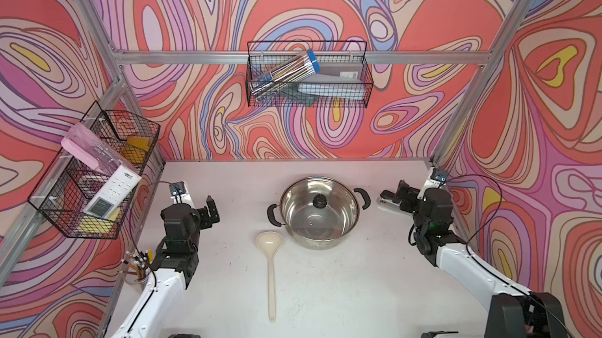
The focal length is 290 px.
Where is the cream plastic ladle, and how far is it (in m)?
(271, 242), 0.946 m
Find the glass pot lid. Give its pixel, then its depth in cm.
(318, 208), 91.5 cm
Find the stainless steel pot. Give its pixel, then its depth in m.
(315, 212), 1.059 m
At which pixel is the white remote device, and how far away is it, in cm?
(121, 182), 69.5 cm
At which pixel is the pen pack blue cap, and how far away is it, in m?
(305, 63), 0.794 m
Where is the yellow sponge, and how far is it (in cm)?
(95, 225), 66.3 cm
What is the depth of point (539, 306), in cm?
45.6
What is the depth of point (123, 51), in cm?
88.9
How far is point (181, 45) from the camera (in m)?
0.902
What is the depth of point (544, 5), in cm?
75.0
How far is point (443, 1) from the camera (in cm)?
81.3
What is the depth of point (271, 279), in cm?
88.8
